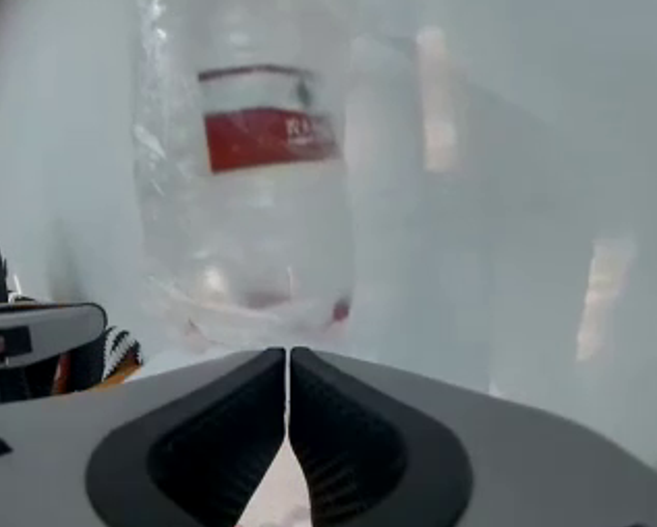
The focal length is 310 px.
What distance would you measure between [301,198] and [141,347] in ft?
2.985

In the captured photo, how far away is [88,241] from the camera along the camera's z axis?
0.895 m

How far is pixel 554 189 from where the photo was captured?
0.426m

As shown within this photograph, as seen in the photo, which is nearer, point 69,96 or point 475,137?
point 475,137

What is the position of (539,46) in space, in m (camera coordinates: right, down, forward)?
(0.339, -0.311, 0.363)

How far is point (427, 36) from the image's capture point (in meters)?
0.413

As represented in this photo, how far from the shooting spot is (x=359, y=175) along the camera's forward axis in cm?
52.5

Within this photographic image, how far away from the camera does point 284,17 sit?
0.256m

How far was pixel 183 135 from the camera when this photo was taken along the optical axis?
259 mm

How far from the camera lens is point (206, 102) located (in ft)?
0.806

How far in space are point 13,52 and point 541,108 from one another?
2.175 m

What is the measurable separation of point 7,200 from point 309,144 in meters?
1.982

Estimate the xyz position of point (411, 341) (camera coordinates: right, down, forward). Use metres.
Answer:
(0.152, 0.145, 0.580)

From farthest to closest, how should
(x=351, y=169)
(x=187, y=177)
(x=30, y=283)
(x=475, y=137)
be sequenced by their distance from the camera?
(x=30, y=283) > (x=351, y=169) > (x=475, y=137) > (x=187, y=177)

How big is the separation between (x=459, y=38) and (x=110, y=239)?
1039 millimetres

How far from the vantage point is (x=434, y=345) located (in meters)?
0.568

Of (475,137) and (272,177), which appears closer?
(272,177)

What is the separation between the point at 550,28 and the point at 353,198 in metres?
0.432

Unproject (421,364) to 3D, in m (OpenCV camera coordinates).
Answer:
(0.175, 0.191, 0.586)

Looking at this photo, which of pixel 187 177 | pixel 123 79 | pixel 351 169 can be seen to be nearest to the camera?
pixel 187 177

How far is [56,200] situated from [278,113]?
1201 millimetres

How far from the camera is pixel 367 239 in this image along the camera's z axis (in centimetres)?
55.5
